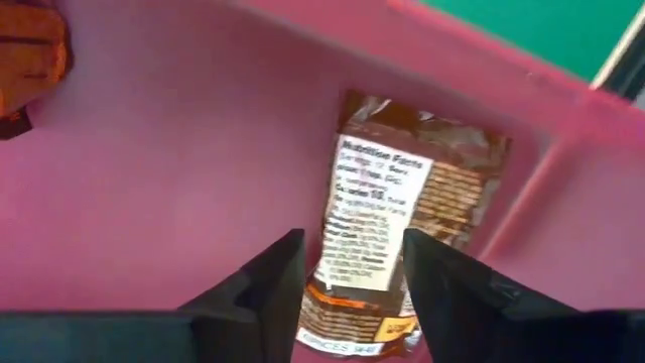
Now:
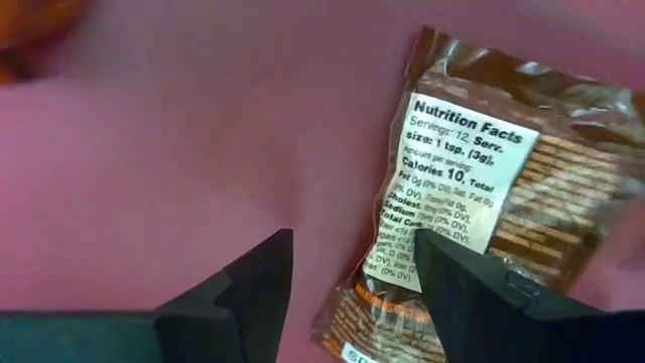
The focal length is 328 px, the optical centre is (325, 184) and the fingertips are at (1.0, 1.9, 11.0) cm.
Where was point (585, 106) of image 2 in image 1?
[458, 141]
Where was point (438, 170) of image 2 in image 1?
[364, 192]
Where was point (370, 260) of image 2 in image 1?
[318, 267]
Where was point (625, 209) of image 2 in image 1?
[488, 209]
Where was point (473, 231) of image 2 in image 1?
[392, 235]
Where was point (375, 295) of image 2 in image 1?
[322, 293]
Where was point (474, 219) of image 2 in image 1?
[393, 226]
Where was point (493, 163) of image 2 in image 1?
[403, 184]
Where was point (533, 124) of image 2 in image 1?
[428, 154]
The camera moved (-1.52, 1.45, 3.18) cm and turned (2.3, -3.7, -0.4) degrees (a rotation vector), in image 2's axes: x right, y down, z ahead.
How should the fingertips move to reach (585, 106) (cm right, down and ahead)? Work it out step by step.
Same point in image 1: (458, 141)
Lens distortion: small
Without the rotation = (458, 141) rotated by (-2.3, 3.7, 0.4) degrees = (483, 154)
Shift in x = 483 - 585 = -102 px
Pixels from centre = 483 - 325 = 158 px
Depth = (focal length * move right - pixels from centre * move ahead) / shift = (328 * (-1.52) - 158 * 3.18) / (-102) = (-498.56 - 502.44) / (-102) = -1001 / (-102) = 9.8 cm
Right of the camera = (x - centre x) * depth / focal length = (585 - 325) * 9.8 / 328 = 7.8 cm
Down from the camera = (y - centre y) * depth / focal length = (106 - 184) * 9.8 / 328 = -2.3 cm
Offset = (right, down, depth) - fingertips = (7.8, -2.3, 9.8) - (1.0, 1.9, 11.0) = (6.8, -4.2, -1.2) cm
Between the fingers? no
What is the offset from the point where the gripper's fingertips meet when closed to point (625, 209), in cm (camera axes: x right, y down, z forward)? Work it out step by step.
Same point in image 1: (488, 209)
Lens distortion: small
Without the rotation = (488, 209) rotated by (-2.3, 3.7, 0.4) degrees = (516, 225)
Shift in x = 516 - 625 = -109 px
Pixels from centre = 516 - 325 = 191 px
Depth = (focal length * move right - pixels from centre * move ahead) / shift = (328 * (-1.52) - 191 * 3.18) / (-109) = (-498.56 - 607.38) / (-109) = -1105.94 / (-109) = 10.1 cm
Right of the camera ≈ 9.4 cm
Down from the camera ≈ 0.8 cm
Offset = (right, down, depth) - fingertips = (9.4, 0.8, 10.1) - (1.0, 1.9, 11.0) = (8.4, -1.1, -0.9) cm
Between the fingers? no
